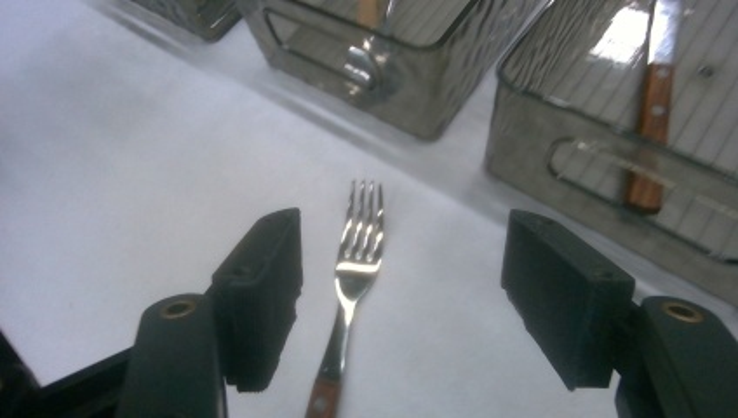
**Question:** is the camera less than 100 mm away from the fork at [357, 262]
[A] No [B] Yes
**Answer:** A

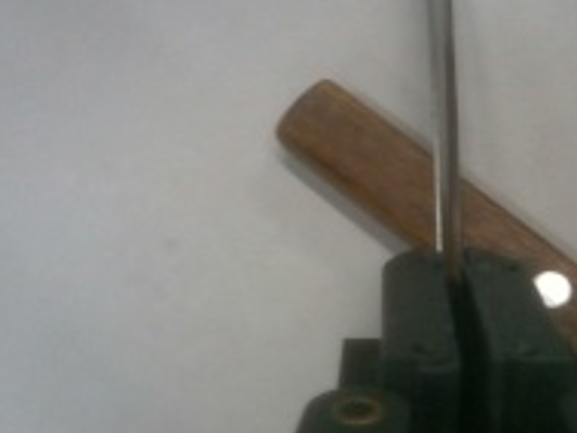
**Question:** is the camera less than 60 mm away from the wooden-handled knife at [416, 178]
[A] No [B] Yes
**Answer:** A

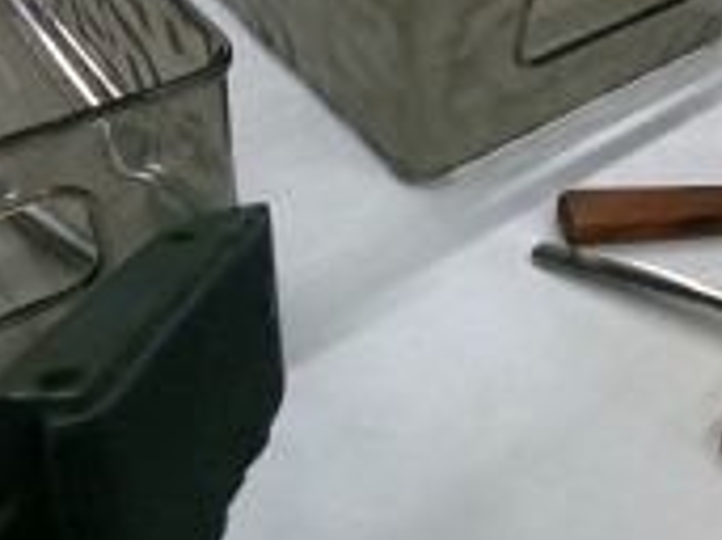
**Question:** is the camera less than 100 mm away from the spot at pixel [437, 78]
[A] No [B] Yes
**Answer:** A

